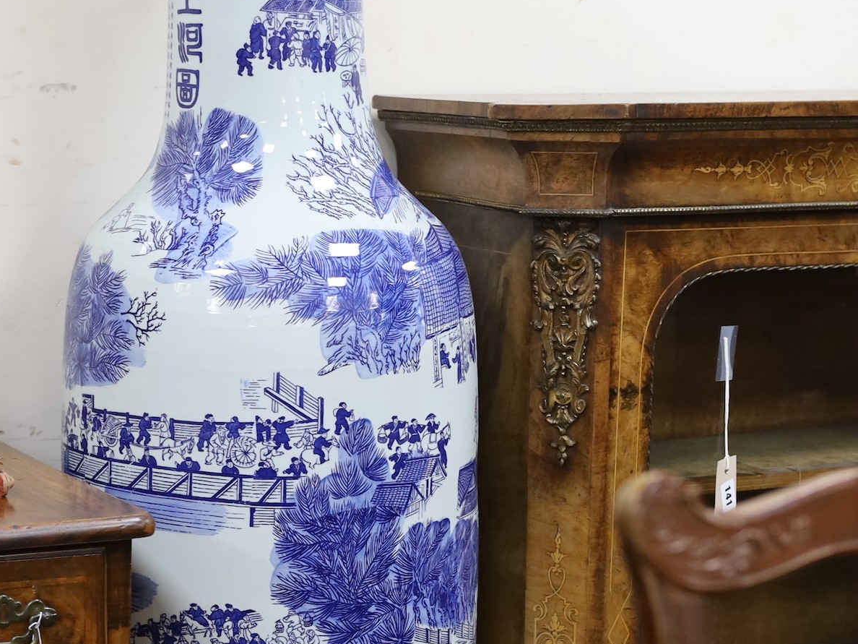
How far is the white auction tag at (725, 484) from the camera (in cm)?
191.8
